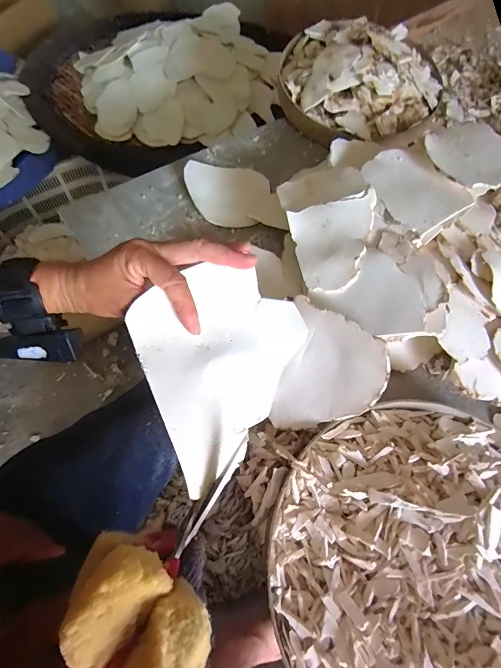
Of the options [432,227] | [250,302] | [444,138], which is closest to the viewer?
[250,302]

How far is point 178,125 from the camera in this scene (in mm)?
998

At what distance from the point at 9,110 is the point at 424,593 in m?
1.323

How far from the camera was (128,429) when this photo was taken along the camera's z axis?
1.553 ft

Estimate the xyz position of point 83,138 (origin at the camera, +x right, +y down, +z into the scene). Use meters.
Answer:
(-0.492, -0.577, 1.045)

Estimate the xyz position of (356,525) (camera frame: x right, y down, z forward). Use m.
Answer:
(0.100, 0.180, 0.335)

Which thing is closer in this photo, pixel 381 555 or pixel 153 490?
pixel 381 555

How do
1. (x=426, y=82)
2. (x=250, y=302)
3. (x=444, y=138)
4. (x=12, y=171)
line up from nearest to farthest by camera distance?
(x=250, y=302)
(x=444, y=138)
(x=426, y=82)
(x=12, y=171)

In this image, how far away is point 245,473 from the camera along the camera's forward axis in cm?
36.8

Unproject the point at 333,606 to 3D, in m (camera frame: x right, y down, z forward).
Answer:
(0.070, 0.232, 0.301)

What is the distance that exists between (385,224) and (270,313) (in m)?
0.234

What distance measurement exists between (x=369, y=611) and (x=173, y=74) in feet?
4.054

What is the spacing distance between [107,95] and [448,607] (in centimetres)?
132.9

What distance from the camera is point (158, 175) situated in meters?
0.575

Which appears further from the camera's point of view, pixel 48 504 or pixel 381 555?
pixel 48 504

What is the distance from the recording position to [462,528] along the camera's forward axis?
32.3cm

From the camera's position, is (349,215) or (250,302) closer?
(250,302)

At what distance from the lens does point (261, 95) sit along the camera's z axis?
41.03 inches

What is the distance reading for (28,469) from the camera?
0.428 m

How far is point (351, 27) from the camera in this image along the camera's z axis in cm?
61.4

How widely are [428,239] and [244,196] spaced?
0.901 feet

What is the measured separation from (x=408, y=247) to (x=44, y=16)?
1756 millimetres

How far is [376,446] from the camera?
1.209 feet
